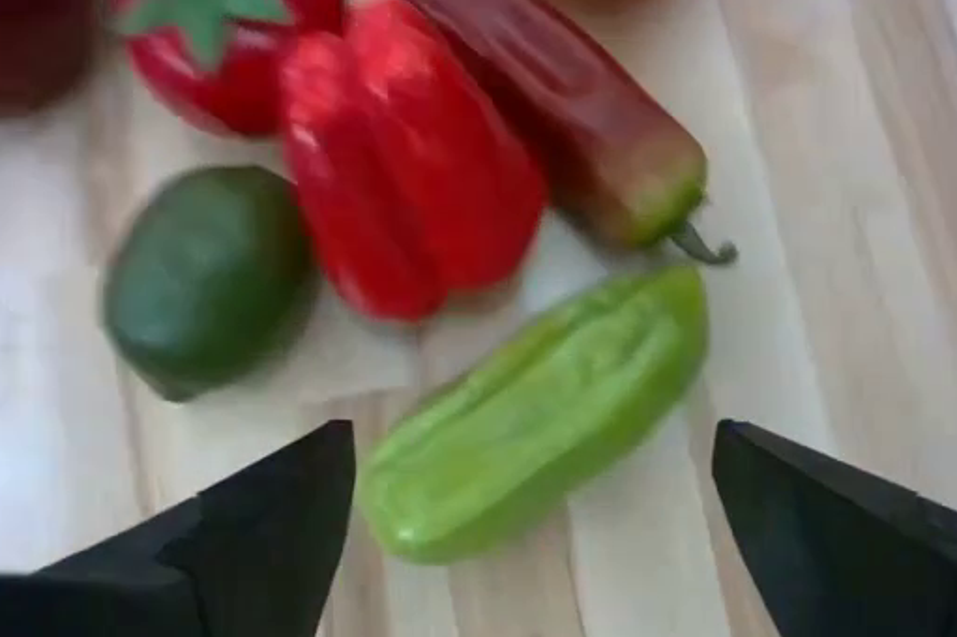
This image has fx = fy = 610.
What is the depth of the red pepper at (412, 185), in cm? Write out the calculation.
True span ≈ 7.5 cm
Opposite edges: (329, 35), (469, 287)
Span in the image = √((469 − 329)² + (287 − 35)²) = 288 px
Depth = focal length × true span / span in the image = 610 × 7.5 / 288 = 15.9 cm
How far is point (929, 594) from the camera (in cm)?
6.1
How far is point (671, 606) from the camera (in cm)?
19.6
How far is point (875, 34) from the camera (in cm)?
21.3
